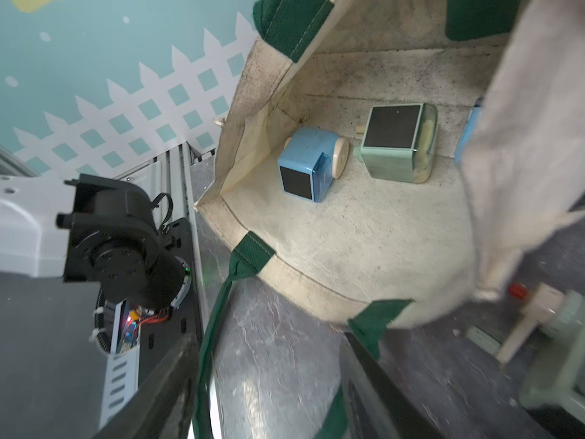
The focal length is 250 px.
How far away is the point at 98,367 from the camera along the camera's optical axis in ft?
1.030

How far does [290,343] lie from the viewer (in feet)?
0.863

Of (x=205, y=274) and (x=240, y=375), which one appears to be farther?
(x=205, y=274)

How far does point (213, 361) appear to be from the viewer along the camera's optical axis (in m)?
0.276

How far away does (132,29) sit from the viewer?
1.357ft

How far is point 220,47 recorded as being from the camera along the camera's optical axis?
0.485 metres

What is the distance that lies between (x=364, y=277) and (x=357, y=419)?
10.6cm

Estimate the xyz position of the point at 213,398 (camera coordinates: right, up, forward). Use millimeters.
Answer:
(-84, -175, 254)

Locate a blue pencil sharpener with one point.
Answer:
[307, 167]

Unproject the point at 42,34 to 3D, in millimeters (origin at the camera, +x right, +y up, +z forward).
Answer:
(-420, 289, 368)

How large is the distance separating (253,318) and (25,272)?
21.0 centimetres

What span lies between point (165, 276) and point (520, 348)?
34.2 centimetres

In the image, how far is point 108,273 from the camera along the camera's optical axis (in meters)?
0.223

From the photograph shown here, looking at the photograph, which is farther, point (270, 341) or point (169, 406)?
point (270, 341)

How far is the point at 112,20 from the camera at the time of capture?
0.395m

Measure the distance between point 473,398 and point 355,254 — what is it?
0.455 ft

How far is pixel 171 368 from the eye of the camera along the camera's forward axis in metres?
0.069
